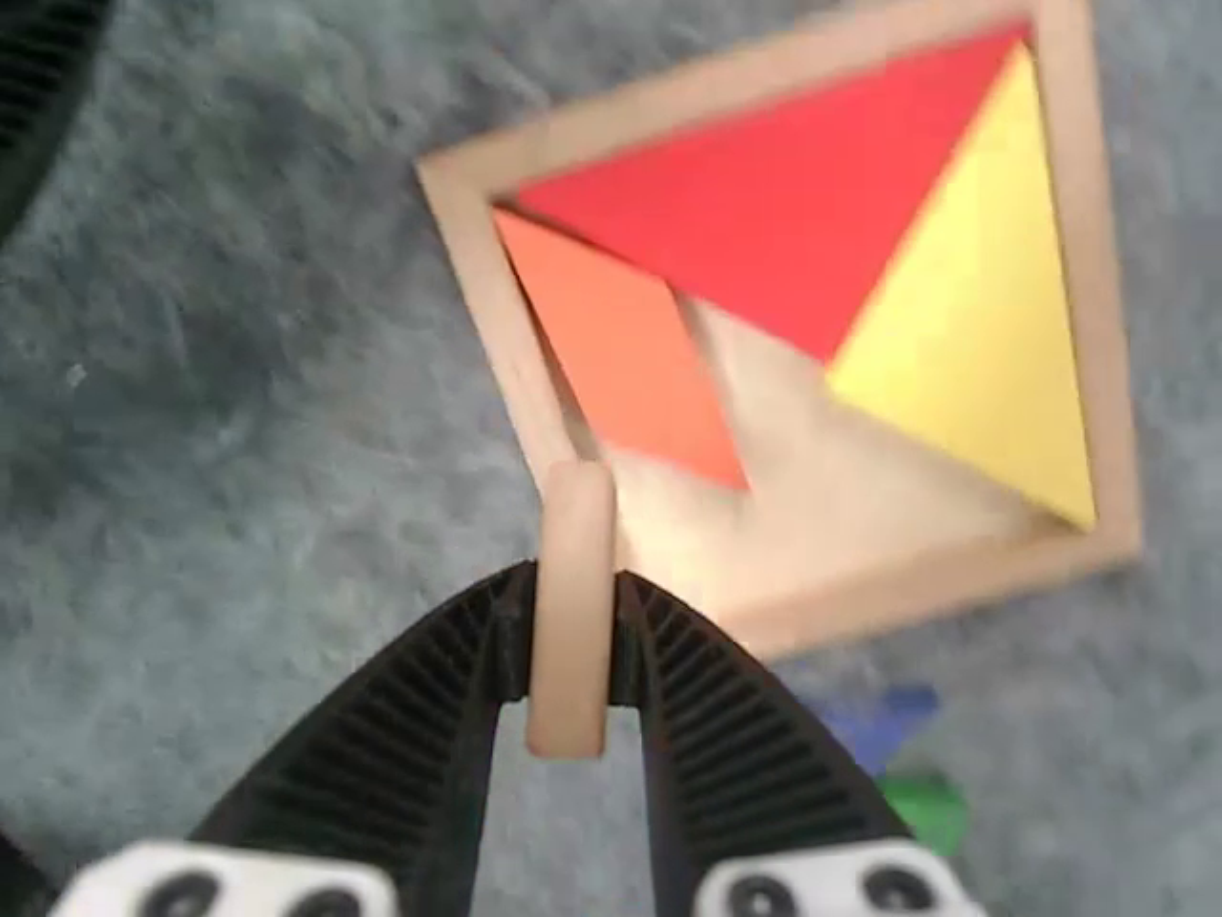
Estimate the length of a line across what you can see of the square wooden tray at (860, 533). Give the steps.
Physical size ≈ 12.2 cm
Edge pixels: (511, 418), (1114, 250)
Size in the image = √((1114 − 511)² + (418 − 250)²) = 626 px
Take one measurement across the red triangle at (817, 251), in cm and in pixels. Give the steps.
Physical size ≈ 4.4 cm
Edge pixels: (769, 107), (845, 331)
Size in the image = √((845 − 769)² + (331 − 107)²) = 237 px
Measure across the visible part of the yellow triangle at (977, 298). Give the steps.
Physical size ≈ 3.9 cm
Edge pixels: (862, 314), (1065, 287)
Size in the image = √((1065 − 862)² + (314 − 287)²) = 205 px
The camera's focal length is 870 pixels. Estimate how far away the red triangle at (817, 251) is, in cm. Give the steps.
Distance = focal length × physical size / size in the image = 870 × 4.4 / 237 = 16.2 cm
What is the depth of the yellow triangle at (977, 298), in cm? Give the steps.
Distance = focal length × physical size / size in the image = 870 × 3.9 / 205 = 16.6 cm
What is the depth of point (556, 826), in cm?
22.3
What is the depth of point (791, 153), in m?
0.160
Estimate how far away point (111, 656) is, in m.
0.202
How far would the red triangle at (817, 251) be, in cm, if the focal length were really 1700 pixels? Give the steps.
Distance = focal length × physical size / size in the image = 1700 × 4.4 / 237 = 31.6 cm
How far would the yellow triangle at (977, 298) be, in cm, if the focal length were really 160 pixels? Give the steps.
Distance = focal length × physical size / size in the image = 160 × 3.9 / 205 = 3.0 cm
